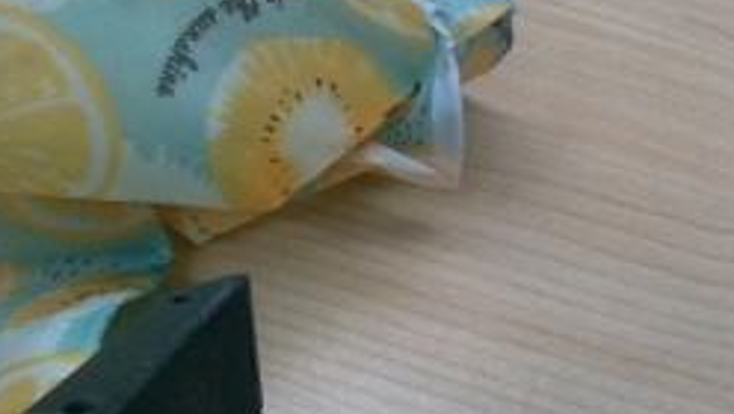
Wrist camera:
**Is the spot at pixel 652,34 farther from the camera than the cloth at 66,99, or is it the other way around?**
The spot at pixel 652,34 is more distant.

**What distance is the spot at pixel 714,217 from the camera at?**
16.9 centimetres.

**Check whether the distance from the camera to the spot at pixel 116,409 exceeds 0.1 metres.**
no

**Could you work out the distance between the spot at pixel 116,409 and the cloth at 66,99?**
~9.7 centimetres

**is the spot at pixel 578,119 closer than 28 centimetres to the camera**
yes

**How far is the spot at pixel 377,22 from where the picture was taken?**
16.1 centimetres or so.

